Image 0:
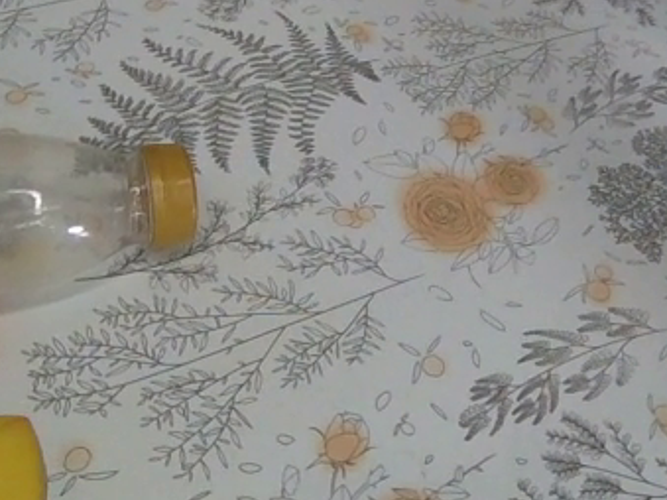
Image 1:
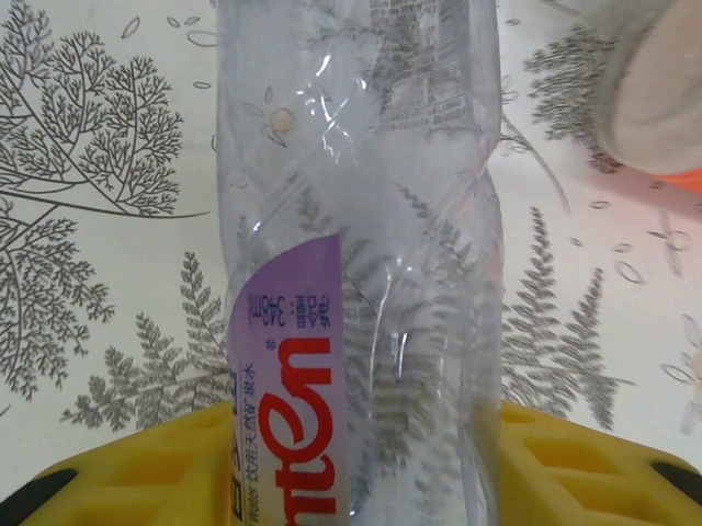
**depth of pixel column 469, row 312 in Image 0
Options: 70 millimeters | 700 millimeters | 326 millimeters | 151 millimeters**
326 millimeters

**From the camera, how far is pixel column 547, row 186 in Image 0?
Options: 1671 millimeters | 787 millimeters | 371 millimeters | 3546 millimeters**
371 millimeters

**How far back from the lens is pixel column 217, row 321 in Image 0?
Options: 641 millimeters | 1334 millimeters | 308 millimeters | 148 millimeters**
308 millimeters

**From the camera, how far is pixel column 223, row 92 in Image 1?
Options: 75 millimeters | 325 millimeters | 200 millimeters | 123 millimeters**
123 millimeters

